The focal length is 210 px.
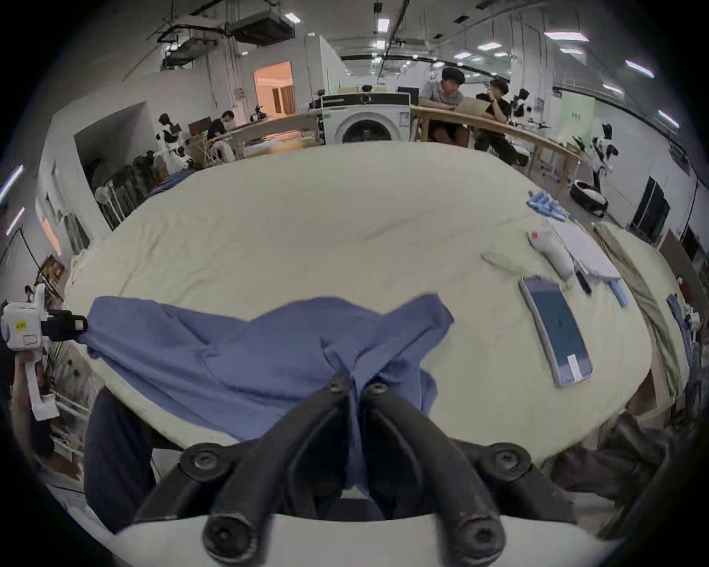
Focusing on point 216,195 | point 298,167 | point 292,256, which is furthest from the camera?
point 298,167

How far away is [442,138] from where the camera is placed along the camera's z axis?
63.54 inches

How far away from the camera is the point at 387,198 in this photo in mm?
411

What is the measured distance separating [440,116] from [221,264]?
1.551m

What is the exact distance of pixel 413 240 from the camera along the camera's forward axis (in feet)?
1.013

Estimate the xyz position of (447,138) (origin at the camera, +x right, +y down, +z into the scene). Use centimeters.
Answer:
(91.0, -141.5, 160.1)

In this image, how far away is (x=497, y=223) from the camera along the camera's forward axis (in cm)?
34.3

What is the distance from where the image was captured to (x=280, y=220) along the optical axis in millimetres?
379

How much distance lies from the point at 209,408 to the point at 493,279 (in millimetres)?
340

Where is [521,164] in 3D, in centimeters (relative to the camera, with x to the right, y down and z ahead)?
(323.0, -230.3, 277.9)

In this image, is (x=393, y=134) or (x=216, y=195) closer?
(x=216, y=195)

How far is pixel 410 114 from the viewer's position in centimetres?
107.8

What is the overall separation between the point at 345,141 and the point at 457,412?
5.240 feet

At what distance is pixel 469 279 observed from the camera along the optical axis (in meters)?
0.250

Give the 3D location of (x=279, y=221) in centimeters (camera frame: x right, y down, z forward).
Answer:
(-14.4, -11.9, 37.5)

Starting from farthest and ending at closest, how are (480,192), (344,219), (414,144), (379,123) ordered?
(379,123)
(414,144)
(480,192)
(344,219)

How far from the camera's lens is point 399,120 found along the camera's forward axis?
1.117 m

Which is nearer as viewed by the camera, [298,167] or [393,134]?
[298,167]

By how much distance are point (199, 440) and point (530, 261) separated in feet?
1.613

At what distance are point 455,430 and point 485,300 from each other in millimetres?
156

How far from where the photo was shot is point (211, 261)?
12.18 inches

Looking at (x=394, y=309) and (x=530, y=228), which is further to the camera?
(x=530, y=228)

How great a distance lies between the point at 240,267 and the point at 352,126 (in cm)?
138.4
